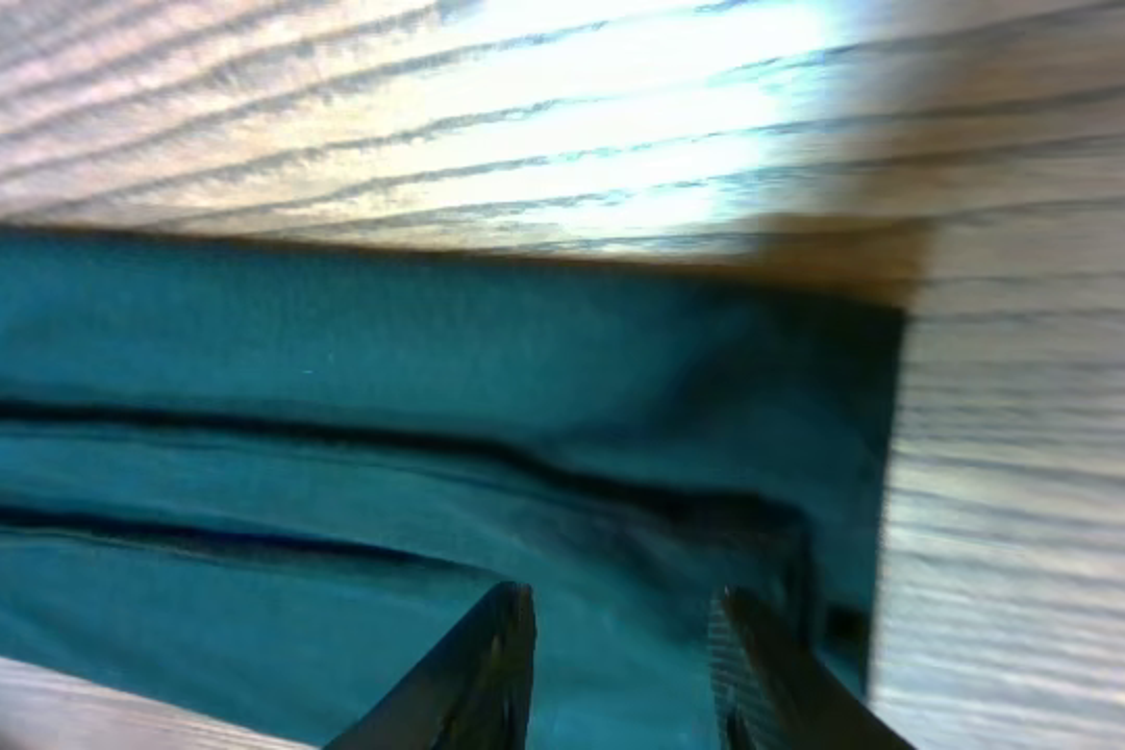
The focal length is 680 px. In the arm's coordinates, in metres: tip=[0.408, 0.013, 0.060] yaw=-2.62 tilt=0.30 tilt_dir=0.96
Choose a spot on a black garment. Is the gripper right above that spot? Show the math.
Black garment: pixel (294, 440)
Spot straight below the gripper: (698, 387)
Error right in the image ≈ -0.117 m
Error up in the image ≈ -0.040 m
Image right, in the arm's axes = (cos(yaw), sin(yaw)) = (cos(-2.62), sin(-2.62)) = (-0.867, -0.498)
Image up, in the arm's axes = (-sin(yaw), cos(yaw)) = (0.498, -0.867)
Move = error right × image right + error up × image up = -0.117 × (-0.867, -0.498) + (-0.040) × (0.498, -0.867) = (0.082, 0.093) m
New position = tip + move = (0.408, 0.013) + (0.082, 0.093) = (0.490, 0.106) m
Length of the move = √(0.082² + 0.093²) = 0.124 m
Lined up (within 0.02 m)? 0.124 ≥ 0.02, so no
